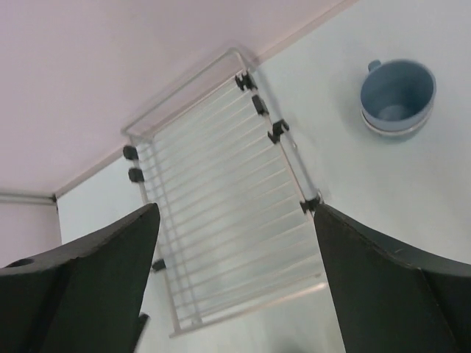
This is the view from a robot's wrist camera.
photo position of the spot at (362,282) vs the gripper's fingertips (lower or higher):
Lower.
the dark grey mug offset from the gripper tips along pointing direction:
25.3 centimetres.
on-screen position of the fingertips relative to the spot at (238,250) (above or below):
Above.
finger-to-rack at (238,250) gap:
40.7 centimetres.
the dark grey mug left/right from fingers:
Right by 21.7 centimetres.
